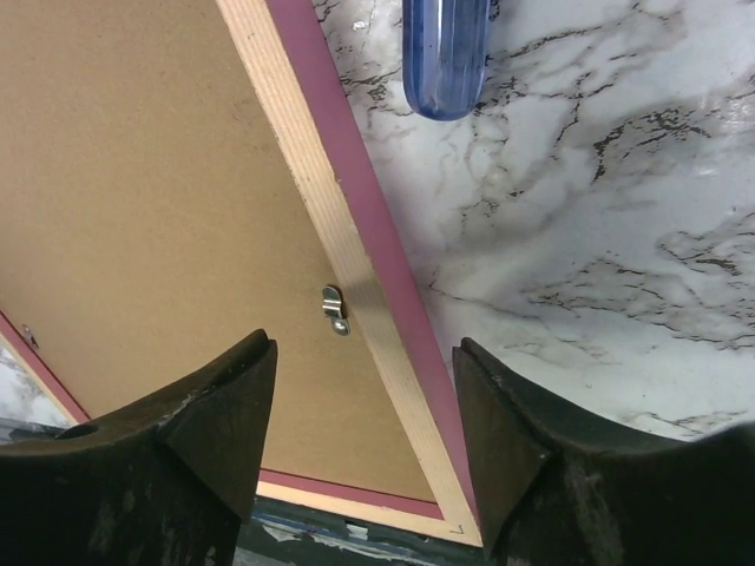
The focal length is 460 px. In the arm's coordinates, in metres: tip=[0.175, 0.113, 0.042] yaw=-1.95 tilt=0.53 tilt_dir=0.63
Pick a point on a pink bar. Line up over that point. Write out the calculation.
Pink bar: at (371, 218)
Going straight down, the gripper lands at: (378, 326)
Offset right in the image ≈ -0.006 m
Offset up in the image ≈ 0.035 m
Image right, in the arm's axes = (cos(yaw), sin(yaw)) = (cos(-1.95), sin(-1.95)) = (-0.370, -0.929)
Image up, in the arm's axes = (-sin(yaw), cos(yaw)) = (0.929, -0.370)
Move = offset right × image right + offset up × image up = -0.006 × (-0.370, -0.929) + 0.035 × (0.929, -0.370) = (0.035, -0.007) m
Target = tip + move = (0.175, 0.113) + (0.035, -0.007) = (0.210, 0.106) m
Length of the move = √(0.035² + (-0.007)²) = 0.036 m
Already lined up (within 0.02 m)? 0.036 ≥ 0.02, so no
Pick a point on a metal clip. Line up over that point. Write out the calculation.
Metal clip: at (334, 311)
Going straight down, the gripper lands at: (378, 326)
Offset right in the image ≈ -0.022 m
Offset up in the image ≈ -0.006 m, ignoring height (the point only appears above the landing spot because of the viewpoint)
Image right, in the arm's axes = (cos(yaw), sin(yaw)) = (cos(-1.95), sin(-1.95)) = (-0.370, -0.929)
Image up, in the arm's axes = (-sin(yaw), cos(yaw)) = (0.929, -0.370)
Move = offset right × image right + offset up × image up = -0.022 × (-0.370, -0.929) + (-0.006) × (0.929, -0.370) = (0.003, 0.023) m
Target = tip + move = (0.175, 0.113) + (0.003, 0.023) = (0.178, 0.136) m
Length of the move = √(0.003² + 0.023²) = 0.023 m
Already lined up (within 0.02 m)? 0.023 ≥ 0.02, so no
